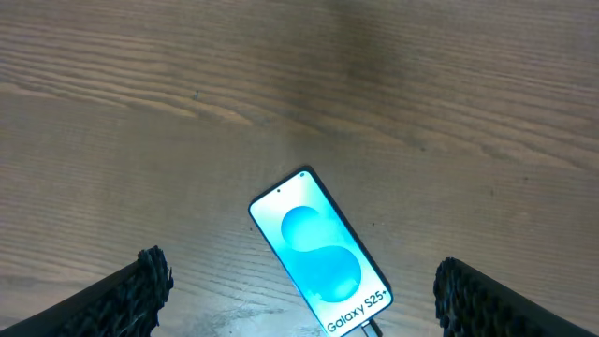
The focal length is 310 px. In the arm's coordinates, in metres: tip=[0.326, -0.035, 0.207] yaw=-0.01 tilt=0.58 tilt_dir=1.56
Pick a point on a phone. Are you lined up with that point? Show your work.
Phone: pixel (333, 271)
Going straight down, the gripper lands at: (300, 230)
Gap right in the picture ≈ 0.032 m
Gap up in the picture ≈ -0.040 m
Picture right, in the arm's axes = (cos(yaw), sin(yaw)) = (cos(-0.01), sin(-0.01)) = (1.000, -0.010)
Picture up, in the arm's axes = (-sin(yaw), cos(yaw)) = (0.010, 1.000)
Move = gap right × picture right + gap up × picture up = 0.032 × (1.000, -0.010) + (-0.040) × (0.010, 1.000) = (0.032, -0.040) m
New position = tip + move = (0.326, -0.035) + (0.032, -0.040) = (0.358, -0.075) m
Distance to move = √(0.032² + (-0.040)²) = 0.051 m
Lined up (within 0.02 m)? 0.051 ≥ 0.02, so no
